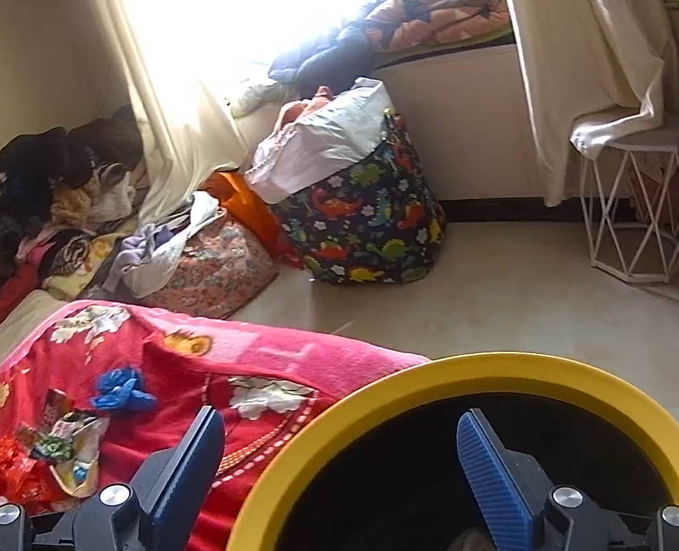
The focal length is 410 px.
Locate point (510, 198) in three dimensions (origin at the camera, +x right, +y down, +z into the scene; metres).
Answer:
(0.610, -0.285, 1.346)

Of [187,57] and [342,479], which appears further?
[187,57]

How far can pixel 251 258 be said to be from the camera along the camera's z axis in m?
1.592

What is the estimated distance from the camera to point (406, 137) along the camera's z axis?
1.252m

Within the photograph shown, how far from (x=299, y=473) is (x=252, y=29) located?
6.606ft

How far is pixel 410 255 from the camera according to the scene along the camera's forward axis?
4.148 feet

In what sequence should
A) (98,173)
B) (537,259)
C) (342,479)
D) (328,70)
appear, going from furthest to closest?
(98,173) > (328,70) > (537,259) > (342,479)

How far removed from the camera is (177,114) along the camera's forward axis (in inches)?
63.94

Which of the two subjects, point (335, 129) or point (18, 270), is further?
point (18, 270)

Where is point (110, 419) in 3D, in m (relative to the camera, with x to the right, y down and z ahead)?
(-0.234, 0.140, 0.343)

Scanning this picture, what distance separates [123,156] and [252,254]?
0.830 m

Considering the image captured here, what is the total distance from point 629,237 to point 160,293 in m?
1.614

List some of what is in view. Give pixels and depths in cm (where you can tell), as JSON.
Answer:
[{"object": "dinosaur-print laundry bag", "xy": [363, 223], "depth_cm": 118.6}, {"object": "red floral blanket", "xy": [187, 367], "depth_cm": 37.5}, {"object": "blue plastic bag", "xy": [121, 390], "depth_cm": 35.2}, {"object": "white wire stool", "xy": [637, 209]}, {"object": "red plastic bag", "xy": [9, 460], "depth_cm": 26.3}]

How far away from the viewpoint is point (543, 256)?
3.849 ft

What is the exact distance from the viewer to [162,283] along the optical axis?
1349 mm

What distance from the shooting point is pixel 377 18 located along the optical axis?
3.990 ft

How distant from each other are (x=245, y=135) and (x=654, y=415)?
6.021 ft

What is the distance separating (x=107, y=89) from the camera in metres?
1.899
